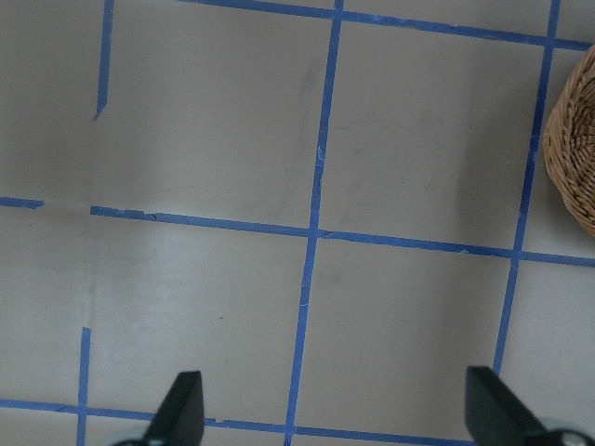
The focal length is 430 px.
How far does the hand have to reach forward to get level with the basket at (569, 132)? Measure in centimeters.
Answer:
About 26.4 centimeters.
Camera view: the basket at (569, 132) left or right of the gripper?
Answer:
Right, that's it.
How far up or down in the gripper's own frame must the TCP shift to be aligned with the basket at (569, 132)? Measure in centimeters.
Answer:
You'd move 12.2 centimeters up.
